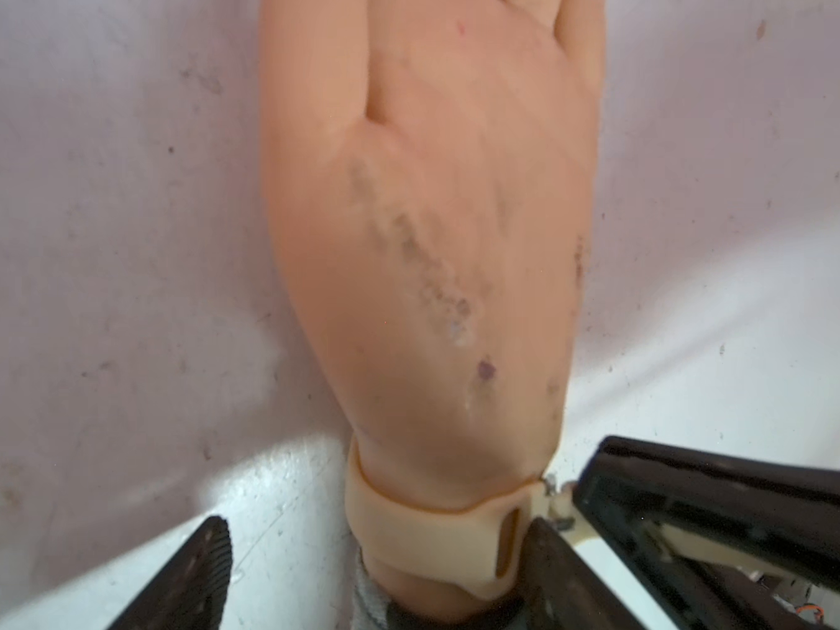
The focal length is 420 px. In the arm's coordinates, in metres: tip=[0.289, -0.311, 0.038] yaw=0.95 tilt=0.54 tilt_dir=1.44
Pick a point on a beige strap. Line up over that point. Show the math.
Beige strap: pixel (421, 536)
Spot straight below the gripper: (362, 535)
Offset right in the image ≈ 0.009 m
Offset up in the image ≈ 0.004 m
Image right, in the arm's axes = (cos(yaw), sin(yaw)) = (cos(0.95), sin(0.95)) = (0.582, 0.813)
Image up, in the arm's axes = (-sin(yaw), cos(yaw)) = (-0.813, 0.582)
Move = offset right × image right + offset up × image up = 0.009 × (0.582, 0.813) + 0.004 × (-0.813, 0.582) = (0.002, 0.010) m
Goal = tip + move = (0.289, -0.311) + (0.002, 0.010) = (0.291, -0.301) m
Length of the move = √(0.002² + 0.010²) = 0.010 m
Lined up before the move (within 0.02 m)? 0.010 < 0.02, so yes
